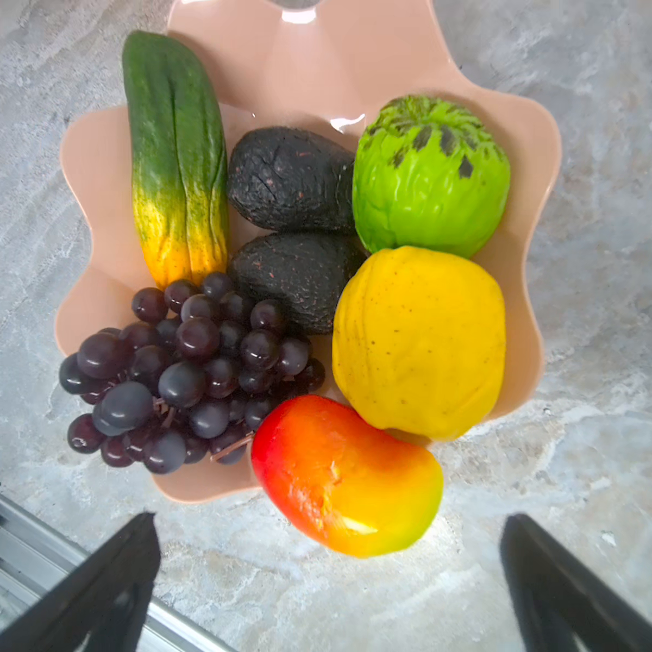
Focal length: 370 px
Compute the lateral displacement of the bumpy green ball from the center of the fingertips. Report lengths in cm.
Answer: right by 3.4 cm
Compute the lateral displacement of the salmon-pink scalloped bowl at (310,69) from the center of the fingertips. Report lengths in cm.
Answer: left by 1.6 cm
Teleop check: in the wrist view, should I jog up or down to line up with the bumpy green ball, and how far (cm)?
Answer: up by 7.6 cm
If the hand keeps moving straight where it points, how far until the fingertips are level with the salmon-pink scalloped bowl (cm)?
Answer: 17.7 cm
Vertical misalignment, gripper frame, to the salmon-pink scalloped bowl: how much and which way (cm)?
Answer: up by 11.6 cm
